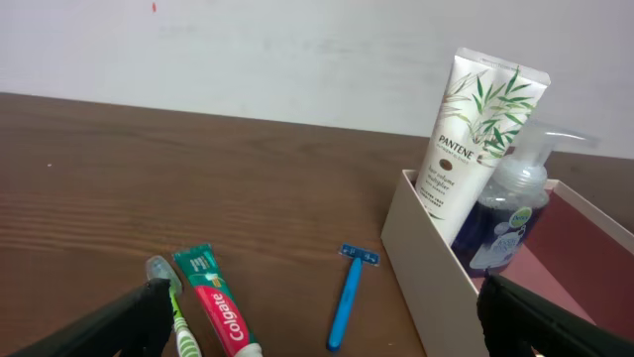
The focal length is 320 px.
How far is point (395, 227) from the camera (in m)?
0.33
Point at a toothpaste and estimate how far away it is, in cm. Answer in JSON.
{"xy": [194, 259], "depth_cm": 29.0}
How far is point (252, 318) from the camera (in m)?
0.26
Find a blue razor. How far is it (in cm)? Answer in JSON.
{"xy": [362, 256], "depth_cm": 33.4}
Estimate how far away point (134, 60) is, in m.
0.53
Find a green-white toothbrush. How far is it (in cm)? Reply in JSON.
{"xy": [159, 269], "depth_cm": 26.1}
